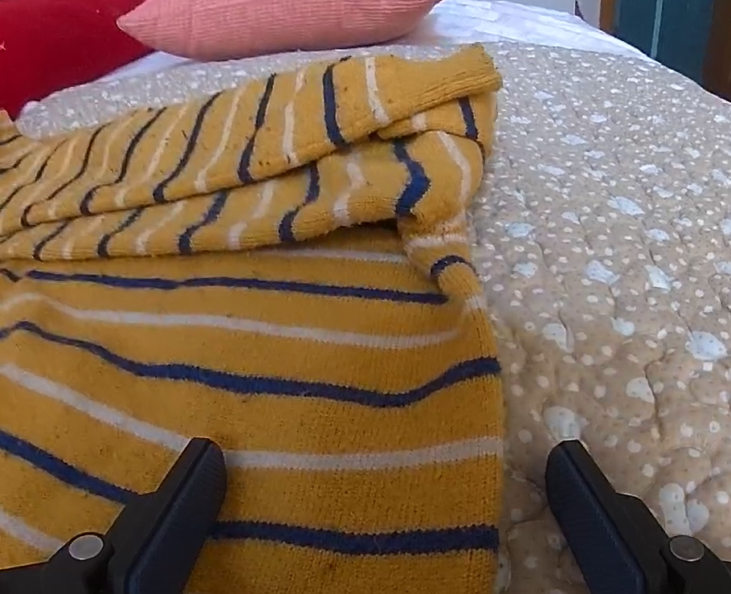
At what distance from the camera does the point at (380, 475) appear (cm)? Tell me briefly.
The z-distance from the camera to the point at (380, 475) is 10.1 cm.
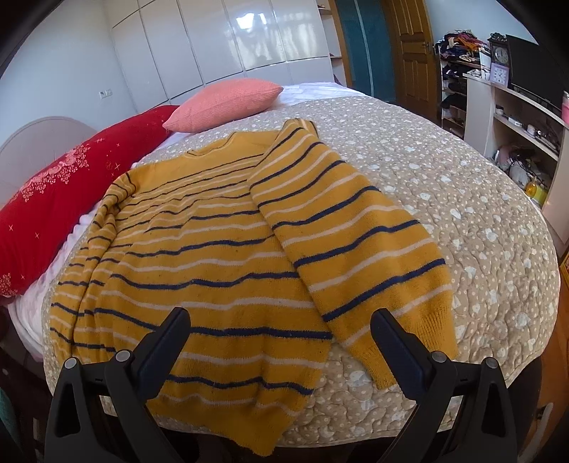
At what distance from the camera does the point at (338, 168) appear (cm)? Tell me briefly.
The z-distance from the camera to the point at (338, 168) is 19.2 cm.
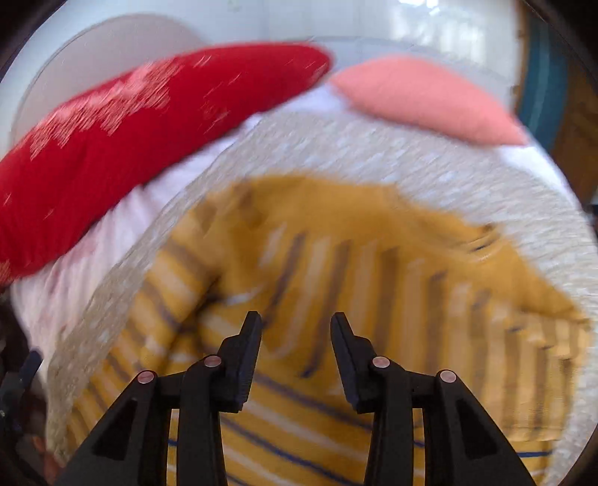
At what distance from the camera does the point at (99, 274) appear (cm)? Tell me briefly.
The z-distance from the camera to the point at (99, 274) is 20.2 cm.
